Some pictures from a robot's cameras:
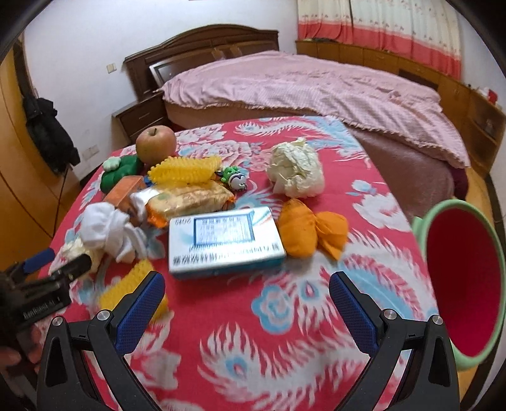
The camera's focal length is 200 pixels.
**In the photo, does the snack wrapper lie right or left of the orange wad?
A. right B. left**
B.

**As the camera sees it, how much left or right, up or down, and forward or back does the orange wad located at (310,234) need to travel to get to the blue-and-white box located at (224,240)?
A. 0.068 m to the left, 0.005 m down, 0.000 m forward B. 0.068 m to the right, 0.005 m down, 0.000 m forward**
A.

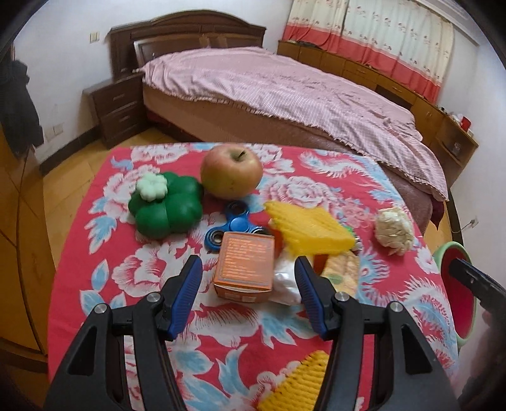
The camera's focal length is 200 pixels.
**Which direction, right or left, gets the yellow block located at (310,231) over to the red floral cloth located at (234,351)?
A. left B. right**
A.

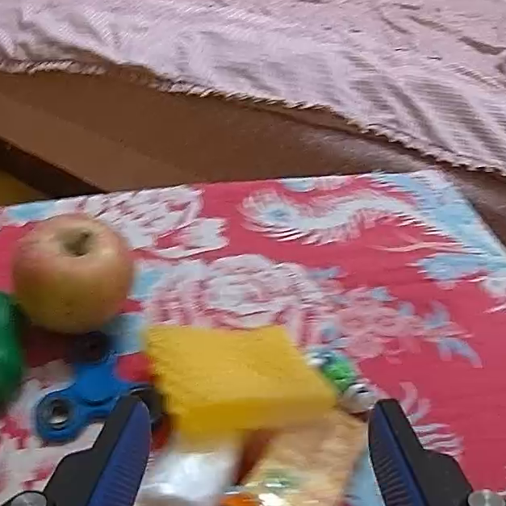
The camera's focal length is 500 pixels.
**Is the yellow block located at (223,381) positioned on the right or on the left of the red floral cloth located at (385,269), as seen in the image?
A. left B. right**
A.

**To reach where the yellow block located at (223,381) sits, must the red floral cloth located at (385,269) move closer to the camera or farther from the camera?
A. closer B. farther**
A.

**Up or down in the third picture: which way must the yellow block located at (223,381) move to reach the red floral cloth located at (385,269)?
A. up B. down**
A.

